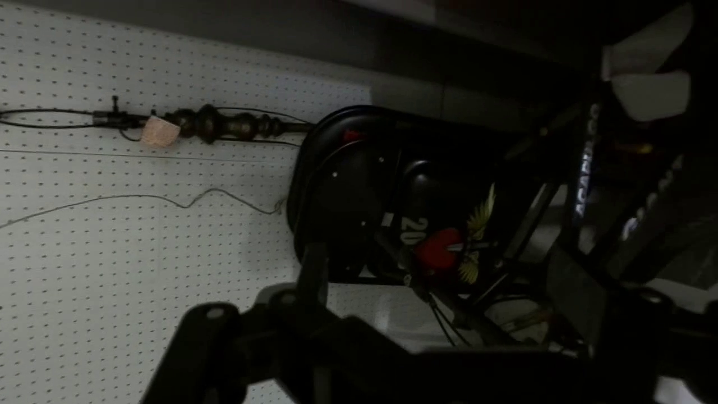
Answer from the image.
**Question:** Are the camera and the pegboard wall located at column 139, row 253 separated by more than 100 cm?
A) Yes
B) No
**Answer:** B

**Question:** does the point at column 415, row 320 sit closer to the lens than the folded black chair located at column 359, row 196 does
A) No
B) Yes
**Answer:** A

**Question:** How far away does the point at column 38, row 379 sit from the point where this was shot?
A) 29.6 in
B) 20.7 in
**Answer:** A

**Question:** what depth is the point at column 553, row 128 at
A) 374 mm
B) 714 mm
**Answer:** B

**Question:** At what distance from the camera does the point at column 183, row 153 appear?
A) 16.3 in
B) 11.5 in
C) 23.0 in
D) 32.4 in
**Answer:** D

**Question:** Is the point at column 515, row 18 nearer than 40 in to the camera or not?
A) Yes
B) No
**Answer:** A

